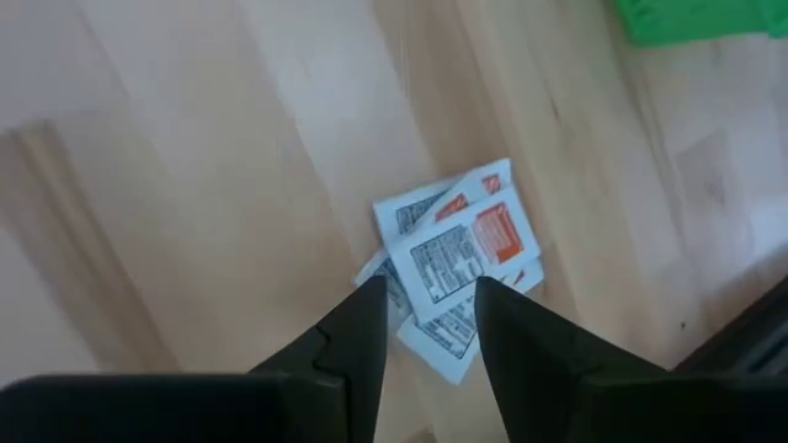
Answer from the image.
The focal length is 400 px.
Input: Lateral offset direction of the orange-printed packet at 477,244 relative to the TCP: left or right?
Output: For the orange-printed packet at 477,244, it's right.
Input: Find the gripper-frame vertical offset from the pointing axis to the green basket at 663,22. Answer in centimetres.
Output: Shift 8 centimetres up.
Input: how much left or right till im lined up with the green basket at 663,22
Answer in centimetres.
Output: Close to 11 centimetres right.
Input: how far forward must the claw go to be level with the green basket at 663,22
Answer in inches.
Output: Approx. 4 inches.
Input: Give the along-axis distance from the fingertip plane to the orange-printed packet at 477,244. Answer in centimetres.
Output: The orange-printed packet at 477,244: 6 centimetres.
